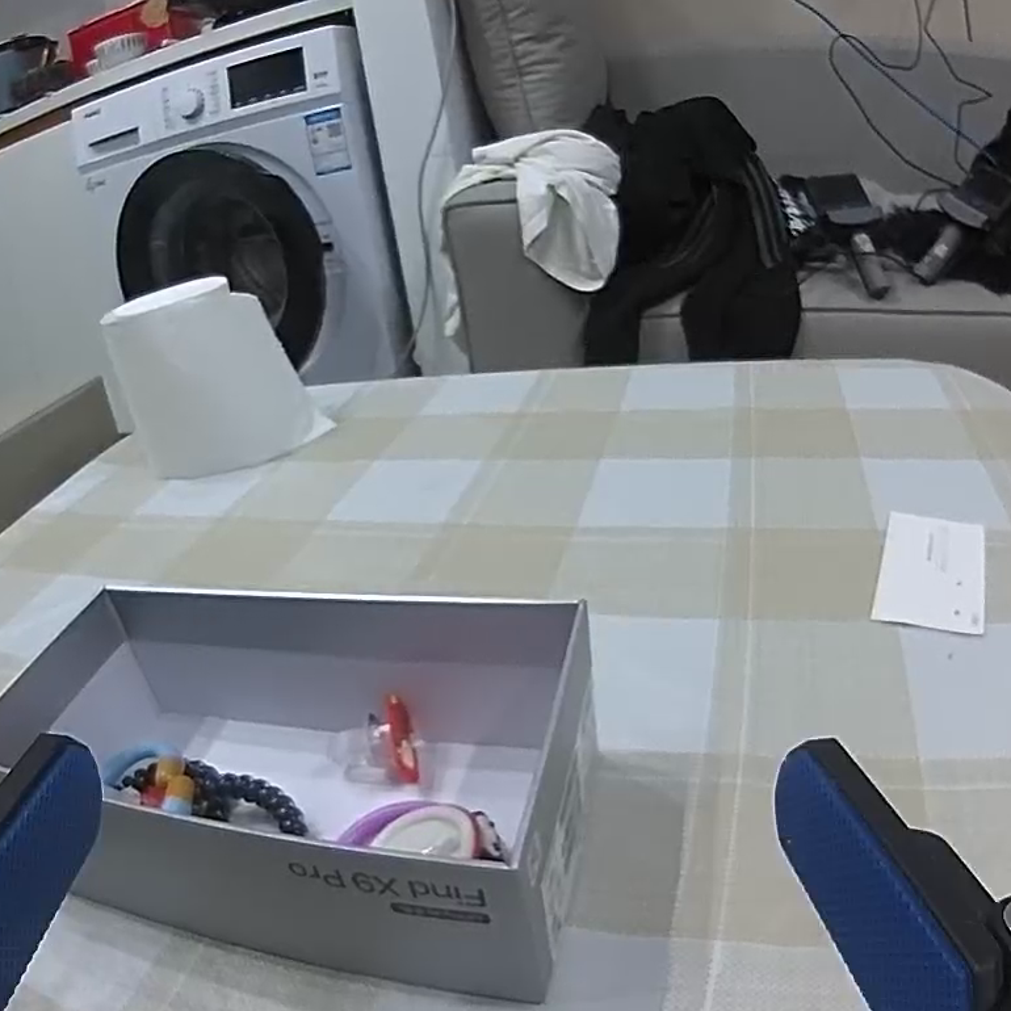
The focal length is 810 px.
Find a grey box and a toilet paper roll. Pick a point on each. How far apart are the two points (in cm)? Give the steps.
Grey box: at (247, 683), depth ≈ 29.0 cm
Toilet paper roll: at (204, 374), depth ≈ 51.4 cm
Gap in the image plane ≈ 17.5 cm
Depth gap = 51.4 − 29.0 = 22.4 cm
Distance = √(gap in the image plane² + depth gap²) = √(17.5² + 22.4²) = 28.4 cm
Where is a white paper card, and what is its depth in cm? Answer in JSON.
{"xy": [932, 577], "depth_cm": 30.1}
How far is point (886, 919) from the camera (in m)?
0.072
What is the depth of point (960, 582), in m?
0.294
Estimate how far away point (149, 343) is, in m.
0.499
